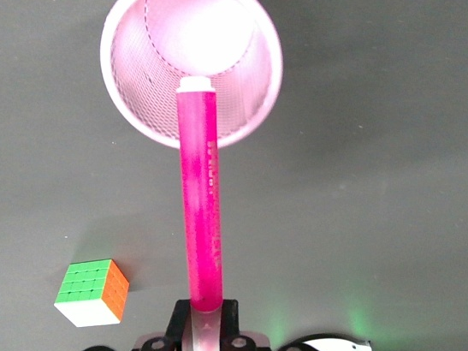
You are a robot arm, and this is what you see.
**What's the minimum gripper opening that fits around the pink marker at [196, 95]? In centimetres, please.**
roughly 1.4cm

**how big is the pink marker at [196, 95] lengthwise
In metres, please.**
roughly 0.098m

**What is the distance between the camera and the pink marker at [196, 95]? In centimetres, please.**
roughly 12.3cm

